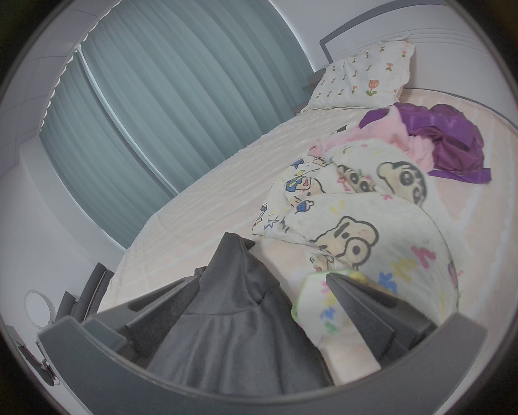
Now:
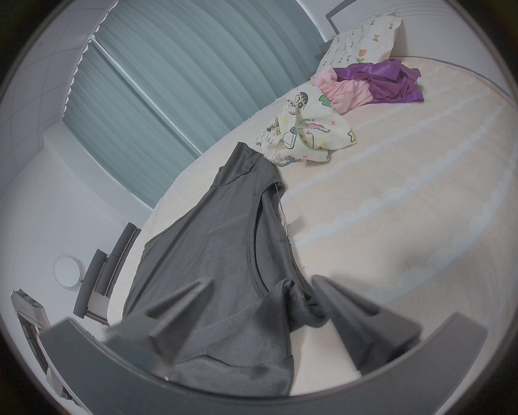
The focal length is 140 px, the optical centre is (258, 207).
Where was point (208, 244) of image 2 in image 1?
out of view
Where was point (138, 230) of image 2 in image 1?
[109, 273]
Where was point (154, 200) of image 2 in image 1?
[125, 238]
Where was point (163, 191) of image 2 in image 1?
[134, 229]
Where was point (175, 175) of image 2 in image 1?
[148, 213]
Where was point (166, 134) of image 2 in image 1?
[137, 167]
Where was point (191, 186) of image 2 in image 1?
[156, 258]
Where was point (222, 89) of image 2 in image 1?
[202, 120]
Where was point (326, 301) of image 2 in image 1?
on the gripper
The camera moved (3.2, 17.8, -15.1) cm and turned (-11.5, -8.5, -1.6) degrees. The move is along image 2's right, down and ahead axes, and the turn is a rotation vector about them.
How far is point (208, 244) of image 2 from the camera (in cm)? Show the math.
In image 1: out of view, so can't triangulate
Depth by eye ≈ 22.2 cm
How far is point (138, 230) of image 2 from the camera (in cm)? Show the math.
In image 1: (109, 273)
Lens distortion: too large to triangulate
Depth by eye ≈ 183.7 cm
